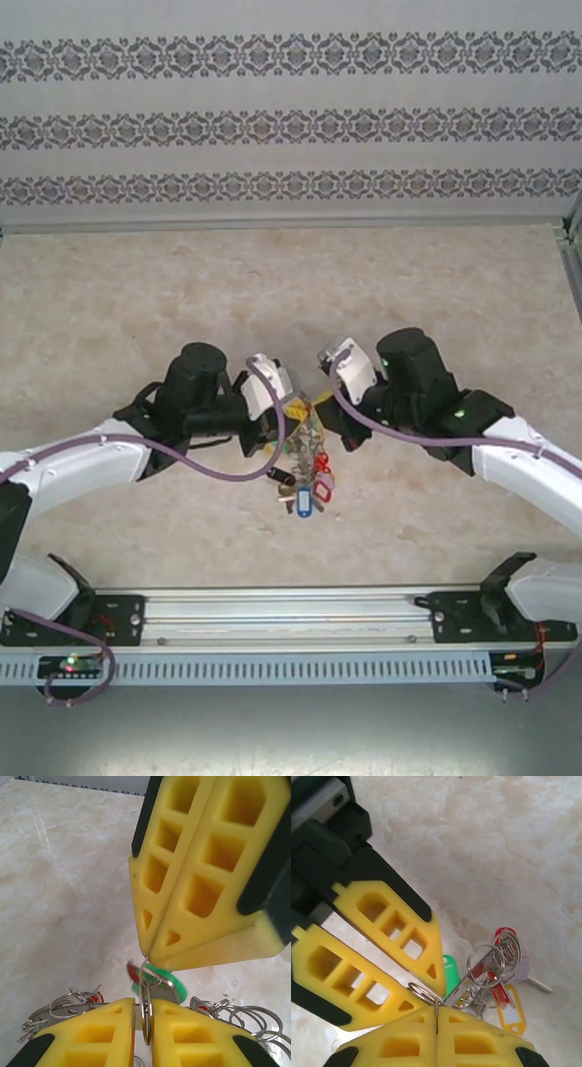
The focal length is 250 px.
1. What's the approach distance from the fingertips to the yellow tag at x=511, y=1014 (inches)? Answer in JSON.
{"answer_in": 4.2}
2. Left of the end effector or right of it, where's the yellow tag at x=511, y=1014? Answer in JSON.
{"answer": "right"}
